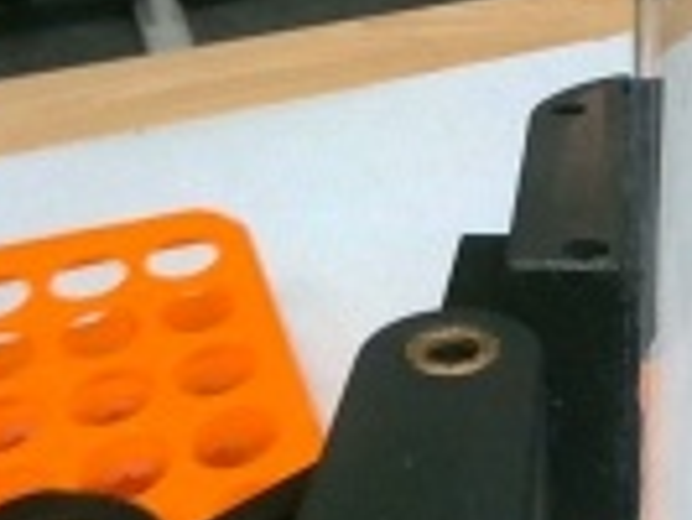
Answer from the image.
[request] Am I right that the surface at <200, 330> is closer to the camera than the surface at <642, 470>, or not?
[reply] no
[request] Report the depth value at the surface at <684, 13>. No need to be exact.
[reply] 7 cm
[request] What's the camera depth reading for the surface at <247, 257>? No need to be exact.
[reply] 31 cm
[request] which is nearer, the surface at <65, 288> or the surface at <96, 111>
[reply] the surface at <65, 288>
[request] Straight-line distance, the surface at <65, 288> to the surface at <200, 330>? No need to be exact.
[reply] 5 cm
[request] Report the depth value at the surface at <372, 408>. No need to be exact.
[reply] 7 cm
